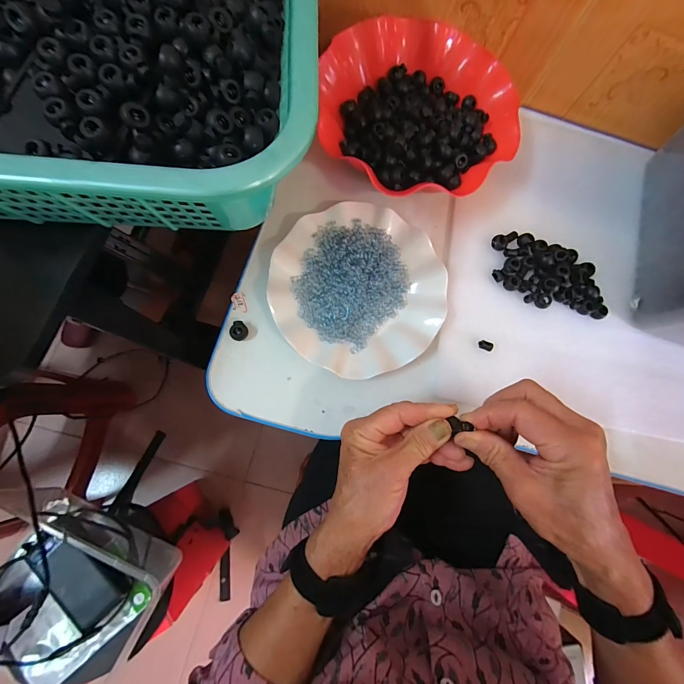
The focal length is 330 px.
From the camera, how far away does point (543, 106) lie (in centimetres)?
43.5

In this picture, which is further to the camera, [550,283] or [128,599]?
[128,599]

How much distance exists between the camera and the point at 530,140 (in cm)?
41.8

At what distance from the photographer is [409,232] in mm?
366

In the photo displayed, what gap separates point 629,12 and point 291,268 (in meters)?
0.438

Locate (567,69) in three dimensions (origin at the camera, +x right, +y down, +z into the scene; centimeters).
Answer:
(27.5, -33.3, 38.9)

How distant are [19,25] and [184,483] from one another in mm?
917

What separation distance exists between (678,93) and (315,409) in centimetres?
56.9

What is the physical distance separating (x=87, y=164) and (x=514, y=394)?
0.292 m

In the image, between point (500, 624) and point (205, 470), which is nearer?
point (500, 624)

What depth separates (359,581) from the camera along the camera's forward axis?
0.287 metres

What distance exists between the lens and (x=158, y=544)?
59.3cm

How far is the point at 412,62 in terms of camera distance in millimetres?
394

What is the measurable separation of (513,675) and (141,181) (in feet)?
1.430

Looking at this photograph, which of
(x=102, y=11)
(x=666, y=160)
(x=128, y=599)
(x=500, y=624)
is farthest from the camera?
(x=128, y=599)

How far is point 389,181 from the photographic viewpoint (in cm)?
34.8

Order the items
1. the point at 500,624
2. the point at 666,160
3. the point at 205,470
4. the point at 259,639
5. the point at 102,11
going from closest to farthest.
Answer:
the point at 102,11
the point at 259,639
the point at 500,624
the point at 666,160
the point at 205,470

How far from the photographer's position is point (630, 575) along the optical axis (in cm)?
21.2

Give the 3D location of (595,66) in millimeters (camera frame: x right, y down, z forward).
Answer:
(302, -328, 377)

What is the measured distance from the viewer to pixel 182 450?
3.121 feet

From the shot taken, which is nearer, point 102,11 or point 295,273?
point 102,11

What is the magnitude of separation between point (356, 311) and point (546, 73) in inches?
15.29

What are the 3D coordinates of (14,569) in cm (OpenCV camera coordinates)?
(-55.7, 38.7, 60.9)
